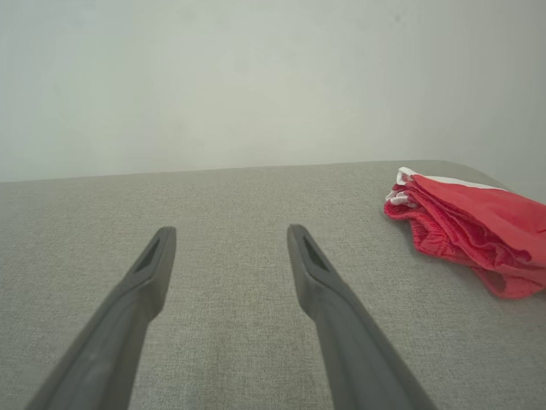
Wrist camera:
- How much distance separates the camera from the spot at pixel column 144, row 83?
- Roughly 54.8 cm from the viewpoint.
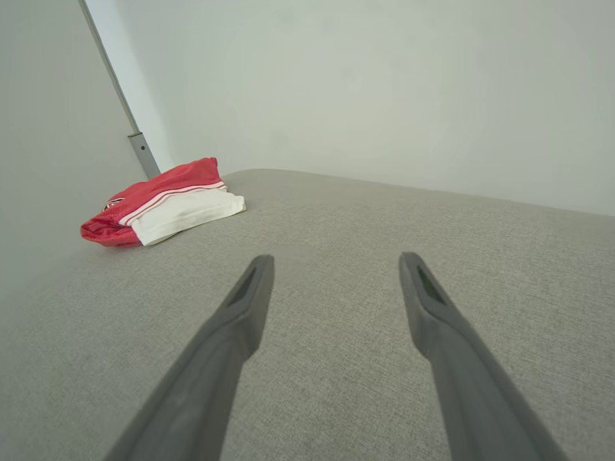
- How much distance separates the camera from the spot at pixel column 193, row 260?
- Roughly 35.5 cm from the viewpoint.
